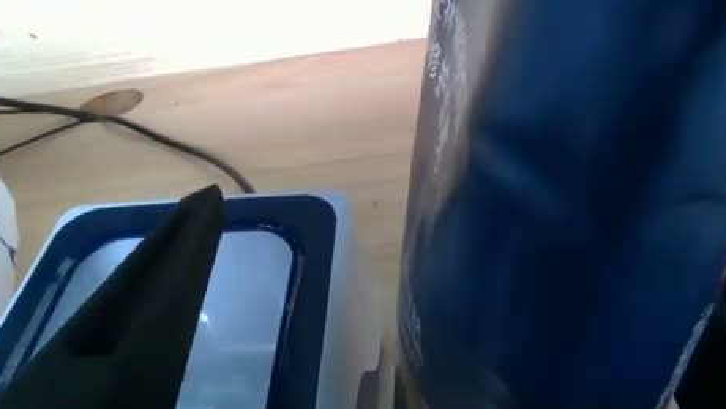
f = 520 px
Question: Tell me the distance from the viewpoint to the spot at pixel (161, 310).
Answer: 0.087 metres

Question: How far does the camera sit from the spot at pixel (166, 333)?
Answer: 0.089 metres

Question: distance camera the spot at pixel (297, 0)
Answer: 0.377 metres

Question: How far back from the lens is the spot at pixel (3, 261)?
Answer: 0.210 metres

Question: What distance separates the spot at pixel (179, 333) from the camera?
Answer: 0.094 metres

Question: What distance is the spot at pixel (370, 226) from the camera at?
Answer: 0.243 metres

